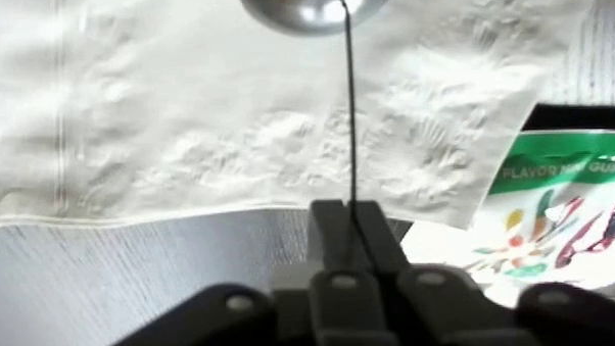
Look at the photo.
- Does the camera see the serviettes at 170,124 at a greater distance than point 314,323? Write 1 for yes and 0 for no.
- 1
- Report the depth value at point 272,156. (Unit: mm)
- Close to 232 mm.
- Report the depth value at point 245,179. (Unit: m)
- About 0.236 m.
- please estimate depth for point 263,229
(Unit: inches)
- Around 16.3 in.
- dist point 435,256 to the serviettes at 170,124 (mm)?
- roughly 228 mm
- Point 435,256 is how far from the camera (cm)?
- It's roughly 40.5 cm from the lens.
